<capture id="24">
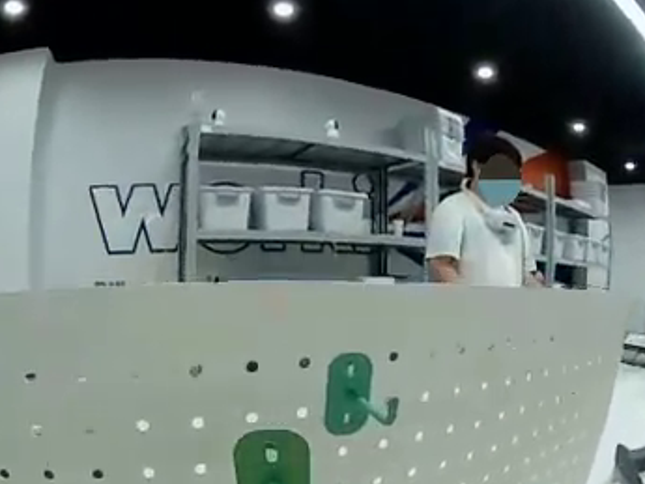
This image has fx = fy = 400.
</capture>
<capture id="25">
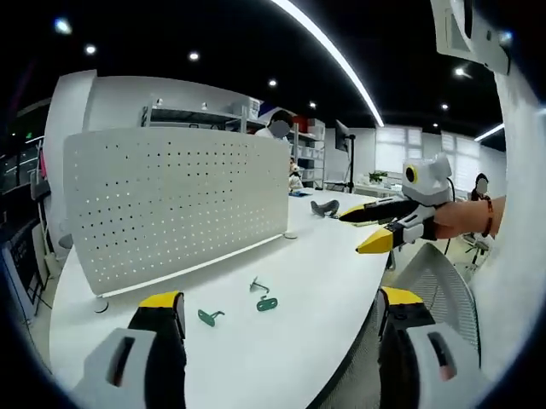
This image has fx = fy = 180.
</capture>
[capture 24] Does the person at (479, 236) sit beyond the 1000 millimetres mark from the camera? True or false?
true

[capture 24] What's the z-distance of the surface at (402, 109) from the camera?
3330 millimetres

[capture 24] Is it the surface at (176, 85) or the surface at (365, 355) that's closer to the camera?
the surface at (365, 355)

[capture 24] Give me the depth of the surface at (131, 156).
2367 millimetres

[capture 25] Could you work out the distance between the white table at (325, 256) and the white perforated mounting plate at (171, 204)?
471 millimetres

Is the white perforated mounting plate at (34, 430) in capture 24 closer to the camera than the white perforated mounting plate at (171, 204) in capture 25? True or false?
true

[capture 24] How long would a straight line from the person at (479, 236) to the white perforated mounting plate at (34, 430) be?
1550 millimetres

